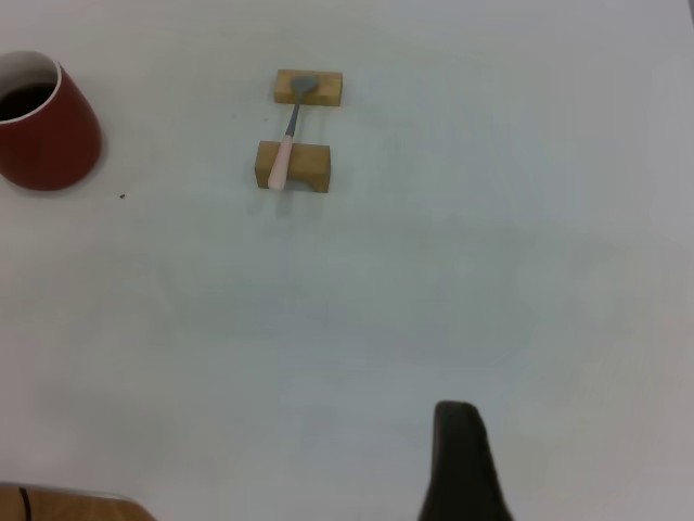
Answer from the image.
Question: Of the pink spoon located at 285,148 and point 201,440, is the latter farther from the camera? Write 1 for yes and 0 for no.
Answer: 0

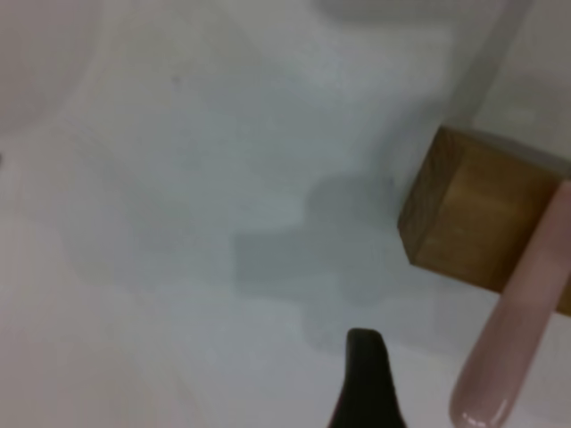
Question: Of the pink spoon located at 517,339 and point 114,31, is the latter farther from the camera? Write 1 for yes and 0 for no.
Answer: 1

